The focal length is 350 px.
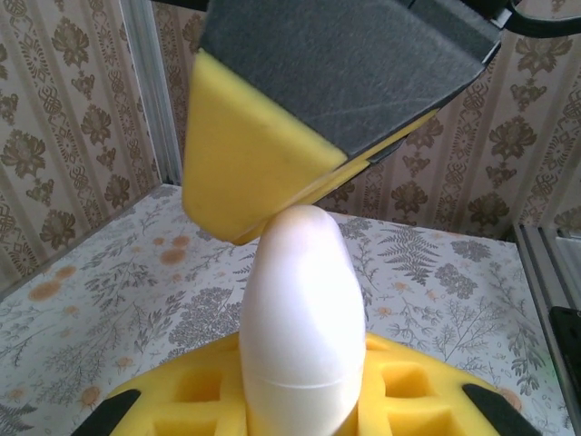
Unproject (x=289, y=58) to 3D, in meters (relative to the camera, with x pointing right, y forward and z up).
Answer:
(-0.001, 0.066, 0.030)

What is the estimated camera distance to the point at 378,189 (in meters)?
0.69

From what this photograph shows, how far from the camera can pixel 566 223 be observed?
1.994 ft

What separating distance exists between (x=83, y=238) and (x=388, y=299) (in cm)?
54.2

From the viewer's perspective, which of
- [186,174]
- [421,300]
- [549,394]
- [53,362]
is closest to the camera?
[186,174]

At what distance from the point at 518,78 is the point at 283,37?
23.46 inches

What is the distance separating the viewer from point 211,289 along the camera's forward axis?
0.51 metres

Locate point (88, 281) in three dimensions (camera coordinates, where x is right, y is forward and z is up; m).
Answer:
(-0.306, 0.523, -0.093)

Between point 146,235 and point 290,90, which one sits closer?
point 290,90

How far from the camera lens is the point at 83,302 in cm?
48.6

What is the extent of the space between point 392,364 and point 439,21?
71 mm

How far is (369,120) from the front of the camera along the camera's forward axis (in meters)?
0.07

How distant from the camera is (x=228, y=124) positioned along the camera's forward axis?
69 millimetres

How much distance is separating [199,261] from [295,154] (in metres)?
0.52

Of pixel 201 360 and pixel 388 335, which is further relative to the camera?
pixel 388 335

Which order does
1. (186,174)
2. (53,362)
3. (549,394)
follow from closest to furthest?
(186,174) < (549,394) < (53,362)

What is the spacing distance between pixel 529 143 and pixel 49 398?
735 millimetres

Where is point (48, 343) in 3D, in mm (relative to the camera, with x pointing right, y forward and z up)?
(-301, 429, -154)

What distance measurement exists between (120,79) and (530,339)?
0.78m

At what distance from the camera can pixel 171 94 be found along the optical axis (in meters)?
0.74

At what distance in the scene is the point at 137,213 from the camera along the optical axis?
2.234 feet

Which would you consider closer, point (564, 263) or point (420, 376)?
point (420, 376)

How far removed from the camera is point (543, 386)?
1.242 feet
